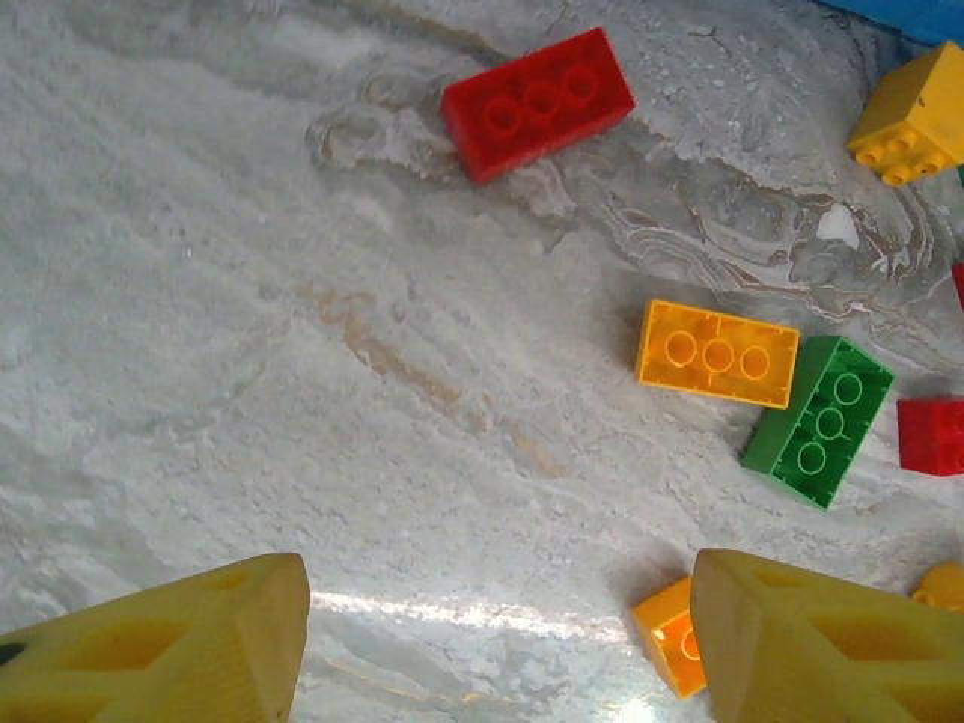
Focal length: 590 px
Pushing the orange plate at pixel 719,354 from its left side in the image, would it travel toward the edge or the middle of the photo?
The edge
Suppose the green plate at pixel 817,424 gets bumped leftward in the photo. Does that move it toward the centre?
Yes
